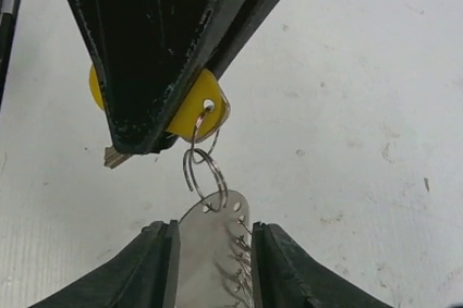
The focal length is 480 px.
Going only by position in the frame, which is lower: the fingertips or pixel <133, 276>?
In the frame, pixel <133, 276> appears lower than the fingertips.
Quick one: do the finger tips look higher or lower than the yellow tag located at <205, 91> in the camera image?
In the camera image, the finger tips appear lower than the yellow tag located at <205, 91>.
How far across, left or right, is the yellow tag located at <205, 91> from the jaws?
My estimate is 2 mm to the left.
